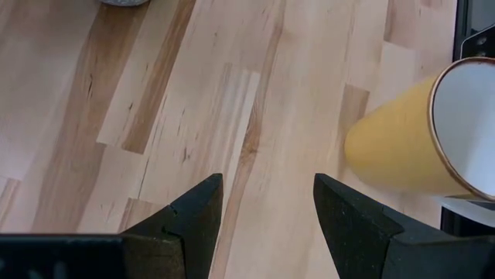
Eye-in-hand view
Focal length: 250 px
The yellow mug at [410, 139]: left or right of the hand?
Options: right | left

right

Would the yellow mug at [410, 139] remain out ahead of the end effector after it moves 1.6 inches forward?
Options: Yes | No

Yes

